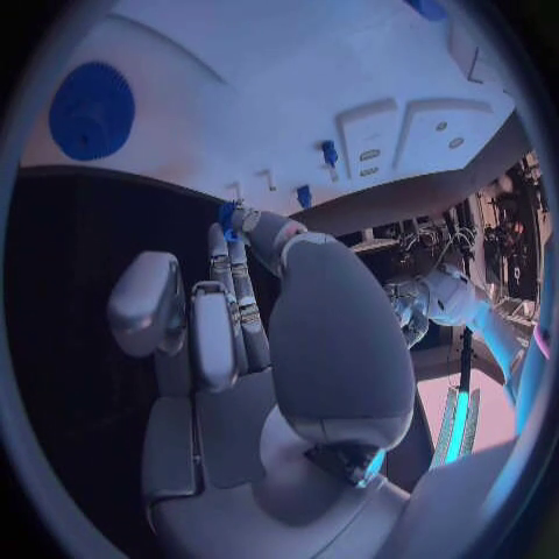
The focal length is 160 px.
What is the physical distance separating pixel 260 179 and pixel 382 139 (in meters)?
0.138

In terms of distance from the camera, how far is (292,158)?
0.146m

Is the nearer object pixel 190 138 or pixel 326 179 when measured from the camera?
pixel 190 138

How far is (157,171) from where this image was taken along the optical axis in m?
0.110

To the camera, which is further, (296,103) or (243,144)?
(243,144)

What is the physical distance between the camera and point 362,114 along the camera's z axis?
8.6cm

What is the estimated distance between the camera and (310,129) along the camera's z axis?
11.0 centimetres

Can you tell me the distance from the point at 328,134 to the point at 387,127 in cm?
5.5

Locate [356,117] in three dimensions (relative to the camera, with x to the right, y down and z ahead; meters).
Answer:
(0.064, -0.102, 0.089)

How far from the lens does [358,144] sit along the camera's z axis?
0.119m

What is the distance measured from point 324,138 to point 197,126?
108 mm

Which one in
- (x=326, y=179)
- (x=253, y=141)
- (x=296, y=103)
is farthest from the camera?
(x=326, y=179)

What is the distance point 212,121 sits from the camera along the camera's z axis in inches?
3.37

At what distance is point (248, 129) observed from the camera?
0.334ft

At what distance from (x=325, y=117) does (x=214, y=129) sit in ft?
0.282

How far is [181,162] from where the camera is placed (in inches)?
4.40

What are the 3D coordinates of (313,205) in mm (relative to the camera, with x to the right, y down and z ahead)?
(71, -108, 275)

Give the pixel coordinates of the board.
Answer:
(280, 87)
